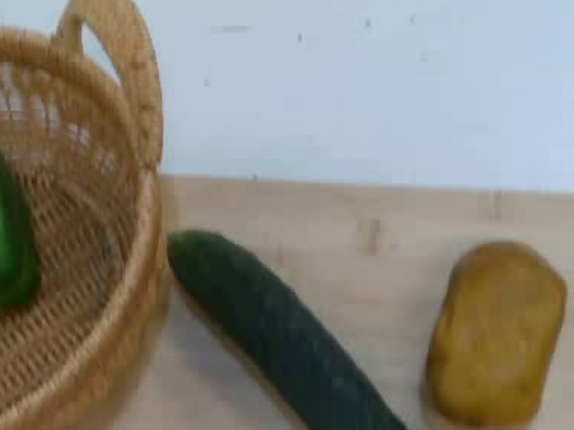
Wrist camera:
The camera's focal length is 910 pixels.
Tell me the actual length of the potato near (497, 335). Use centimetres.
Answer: 9.2 centimetres
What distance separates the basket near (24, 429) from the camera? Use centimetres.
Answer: 42.9 centimetres
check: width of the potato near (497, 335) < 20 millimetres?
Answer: No
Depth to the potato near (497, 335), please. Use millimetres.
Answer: 412 millimetres
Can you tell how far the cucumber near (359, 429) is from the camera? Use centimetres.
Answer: 42.0 centimetres
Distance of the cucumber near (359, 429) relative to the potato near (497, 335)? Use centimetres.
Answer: 7.5 centimetres
